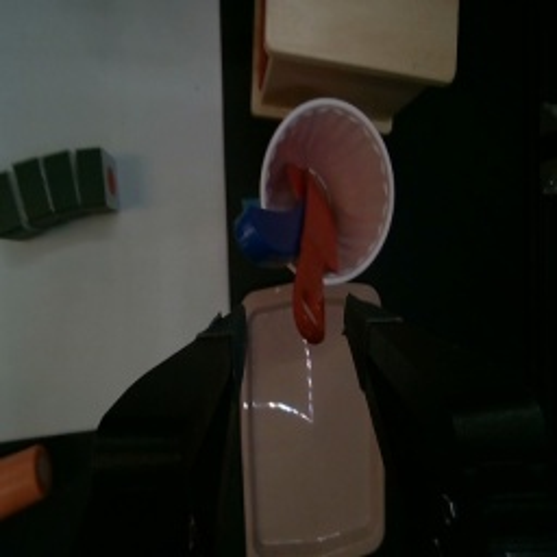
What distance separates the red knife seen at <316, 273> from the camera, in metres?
0.211m.
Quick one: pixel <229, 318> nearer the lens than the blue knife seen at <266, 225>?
Yes.
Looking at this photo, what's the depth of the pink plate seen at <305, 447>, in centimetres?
34.3cm.
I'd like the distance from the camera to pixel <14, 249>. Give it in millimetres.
293mm.
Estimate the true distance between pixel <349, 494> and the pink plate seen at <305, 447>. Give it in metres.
0.061m.
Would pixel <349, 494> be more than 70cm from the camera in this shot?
No.
